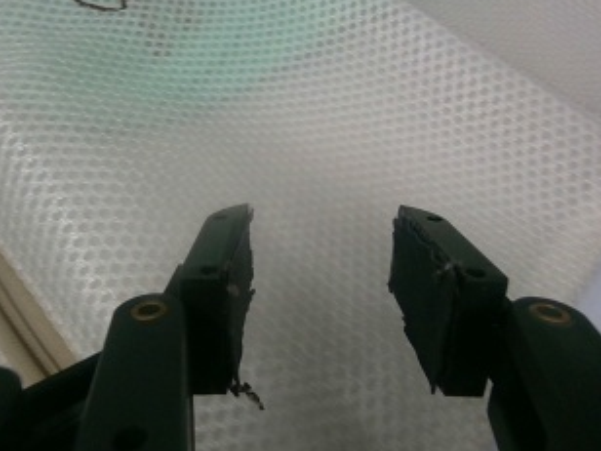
Give me the depth of pixel (8,207).
Answer:
122 millimetres
Give the depth of pixel (324,176) relative to the camera.
Answer:
149 millimetres
Could you check which is nearer to the camera, pixel (404,86) or pixel (459,371)?
Answer:
pixel (459,371)
Compute the depth of pixel (79,286) in camera coordinates.
Answer:
114 millimetres
Pixel (180,49) — depth?
Answer:
158 millimetres
How far into the scene is pixel (568,100), counting from the camera?
Answer:
167 millimetres
What's the length of the vector from pixel (459,371) to pixel (8,207)?
Answer:
128 millimetres
